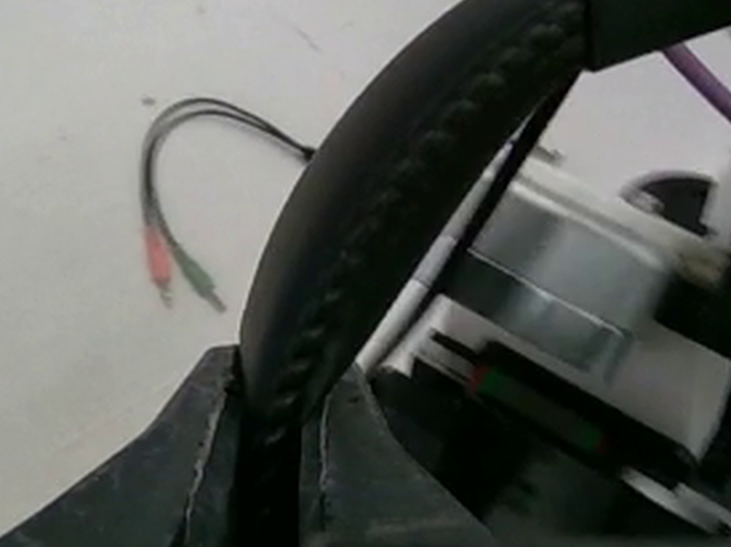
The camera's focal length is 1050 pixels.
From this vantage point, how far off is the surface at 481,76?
Around 108 mm.
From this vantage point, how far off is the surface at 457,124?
Around 109 mm.
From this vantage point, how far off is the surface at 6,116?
Around 594 mm.
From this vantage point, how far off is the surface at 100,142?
Around 603 mm.
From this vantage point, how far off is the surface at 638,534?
Around 205 mm.
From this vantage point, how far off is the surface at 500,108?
Around 109 mm.
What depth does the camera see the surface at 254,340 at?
114 mm, roughly.
